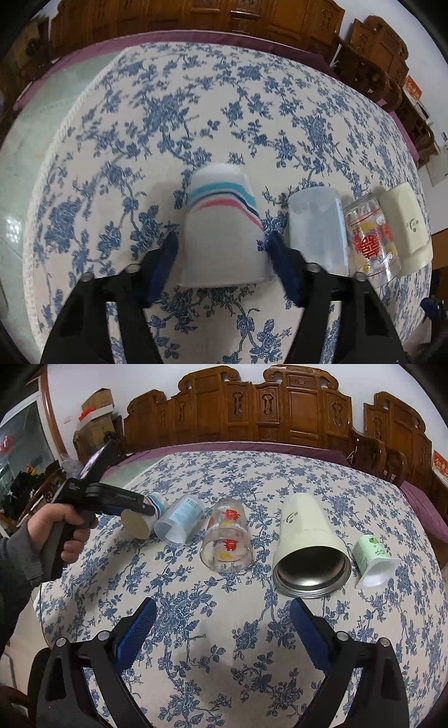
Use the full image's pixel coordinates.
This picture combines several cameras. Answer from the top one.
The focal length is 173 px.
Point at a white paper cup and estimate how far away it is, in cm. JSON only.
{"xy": [224, 226], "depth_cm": 10.2}
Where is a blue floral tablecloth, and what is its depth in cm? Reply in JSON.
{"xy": [195, 111], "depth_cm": 21.2}
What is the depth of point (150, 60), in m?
0.26
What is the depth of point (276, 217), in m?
0.17
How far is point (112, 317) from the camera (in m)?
0.11
